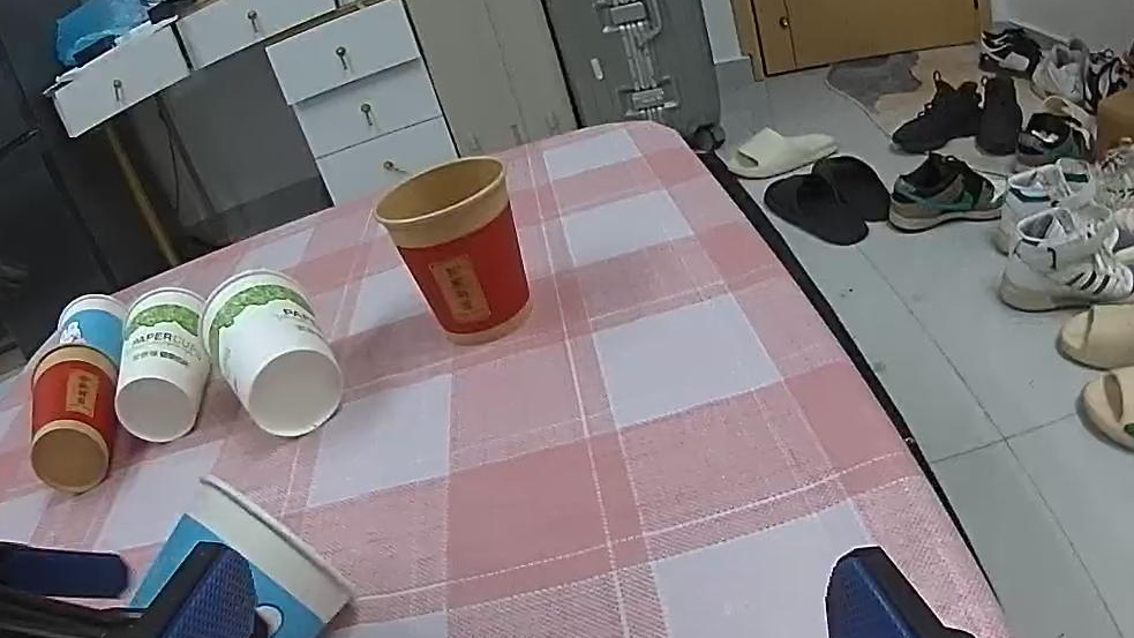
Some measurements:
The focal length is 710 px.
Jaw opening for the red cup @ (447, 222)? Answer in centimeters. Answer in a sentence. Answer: That'd be about 5.9 centimeters.
